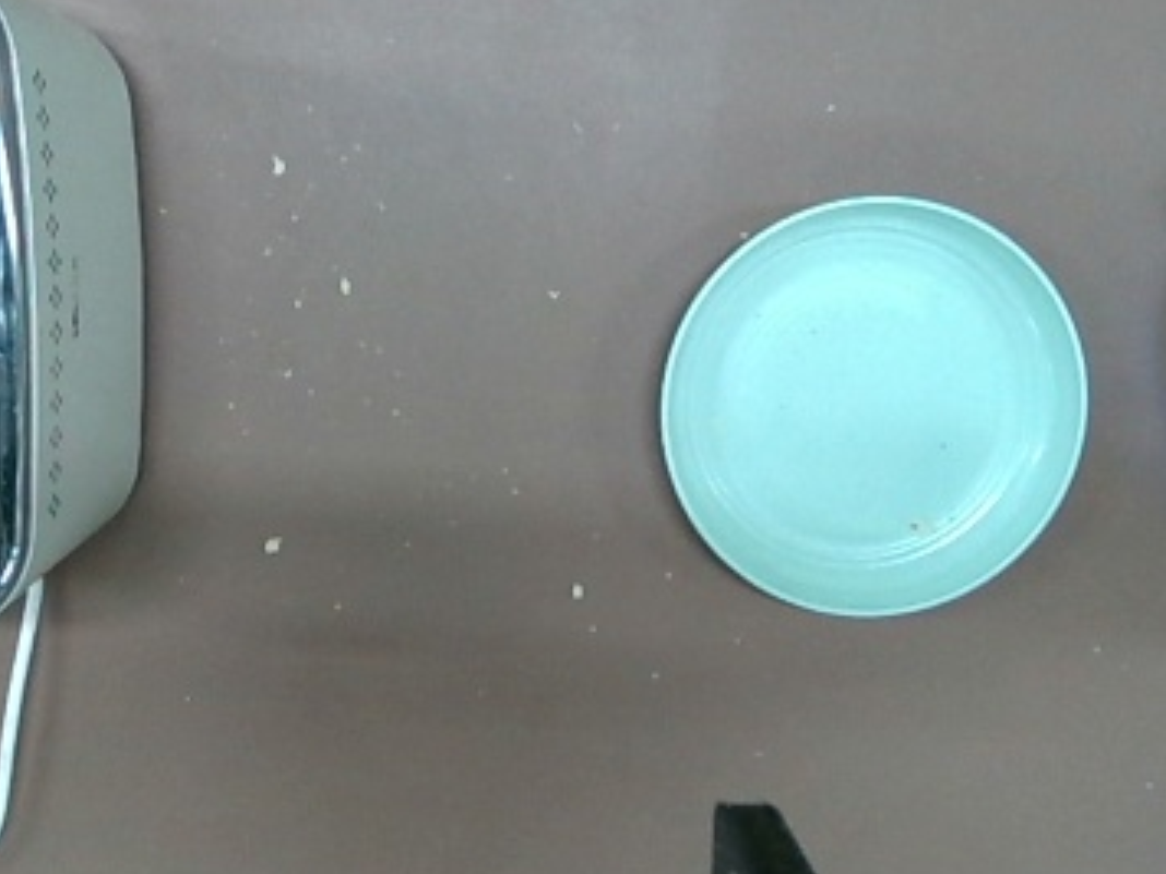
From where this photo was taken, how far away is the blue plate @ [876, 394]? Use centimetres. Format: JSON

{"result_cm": 60.0}

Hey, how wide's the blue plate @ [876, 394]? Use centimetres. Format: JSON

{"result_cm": 19.7}

